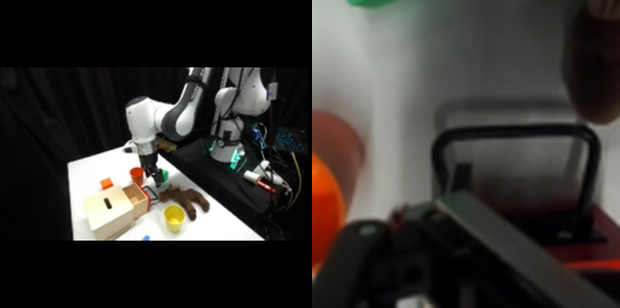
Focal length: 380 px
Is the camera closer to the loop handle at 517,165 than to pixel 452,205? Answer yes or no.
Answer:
No.
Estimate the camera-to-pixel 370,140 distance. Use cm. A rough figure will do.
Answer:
26cm.
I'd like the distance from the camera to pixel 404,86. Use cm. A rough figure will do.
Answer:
25cm.
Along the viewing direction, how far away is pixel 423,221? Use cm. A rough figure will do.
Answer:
11cm.
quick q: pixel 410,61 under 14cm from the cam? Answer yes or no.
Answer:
No.
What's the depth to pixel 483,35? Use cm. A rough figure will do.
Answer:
24cm.
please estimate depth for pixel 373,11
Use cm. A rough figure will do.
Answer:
24cm.
